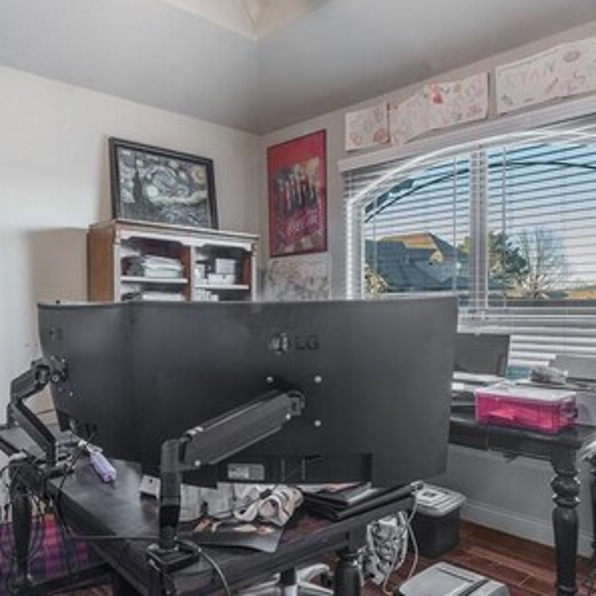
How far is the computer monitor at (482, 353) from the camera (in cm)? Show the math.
Endpoints: (454, 353), (509, 353)
Physical span ≈ 26.6 cm
Apparent span = 509 - 454 = 55 px
Focal length ≈ 550 px
Distance from the camera = focal length × physical span / apparent span = 550 × 26.6 / 55 = 266.0 cm
